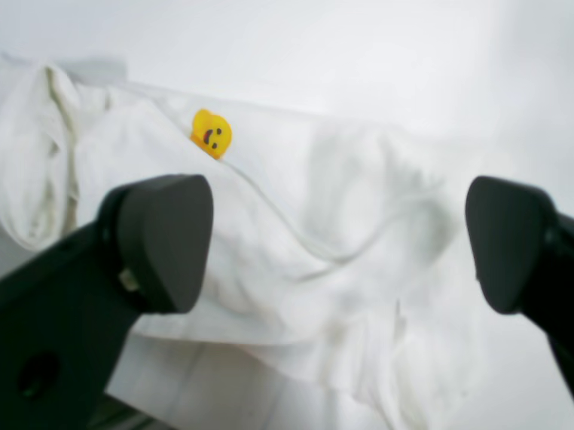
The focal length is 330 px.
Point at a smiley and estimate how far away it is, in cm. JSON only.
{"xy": [211, 129], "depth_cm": 23.5}
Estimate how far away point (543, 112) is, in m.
0.176
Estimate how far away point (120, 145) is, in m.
0.259
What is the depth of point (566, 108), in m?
0.173
